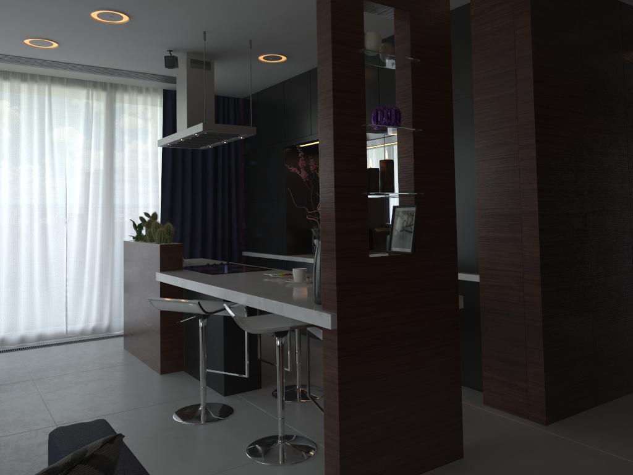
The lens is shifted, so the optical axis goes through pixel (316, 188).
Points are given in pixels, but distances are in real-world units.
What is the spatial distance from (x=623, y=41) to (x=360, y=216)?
99.2 inches

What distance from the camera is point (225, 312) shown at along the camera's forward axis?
3419 mm

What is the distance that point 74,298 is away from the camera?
17.6 feet

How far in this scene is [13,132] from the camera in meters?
5.11

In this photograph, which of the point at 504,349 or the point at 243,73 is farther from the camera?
the point at 243,73

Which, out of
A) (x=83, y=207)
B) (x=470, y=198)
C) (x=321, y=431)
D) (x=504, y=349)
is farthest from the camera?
(x=83, y=207)

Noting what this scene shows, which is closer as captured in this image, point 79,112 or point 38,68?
point 38,68

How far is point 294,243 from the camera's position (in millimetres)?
5592

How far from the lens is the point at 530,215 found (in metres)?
3.05

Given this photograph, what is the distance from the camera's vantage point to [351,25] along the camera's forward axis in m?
2.34

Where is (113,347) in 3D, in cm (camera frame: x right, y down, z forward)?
(-183, 144, 493)

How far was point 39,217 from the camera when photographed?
5235mm

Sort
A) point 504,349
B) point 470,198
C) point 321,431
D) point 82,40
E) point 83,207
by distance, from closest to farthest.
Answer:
point 321,431 → point 504,349 → point 470,198 → point 82,40 → point 83,207

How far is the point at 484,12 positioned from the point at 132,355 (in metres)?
3.83

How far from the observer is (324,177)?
7.58 ft

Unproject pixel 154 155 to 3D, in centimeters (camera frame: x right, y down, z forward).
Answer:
(-174, -36, 587)

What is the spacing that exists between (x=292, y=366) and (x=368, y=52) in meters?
2.72

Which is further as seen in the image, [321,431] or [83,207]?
[83,207]

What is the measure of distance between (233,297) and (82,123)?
3441mm

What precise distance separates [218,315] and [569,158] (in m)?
2.40

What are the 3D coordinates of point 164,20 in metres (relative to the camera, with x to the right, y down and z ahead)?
(-1.07, -1.19, 3.84)

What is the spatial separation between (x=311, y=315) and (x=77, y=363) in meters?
2.95

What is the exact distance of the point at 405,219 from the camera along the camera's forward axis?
99.4 inches
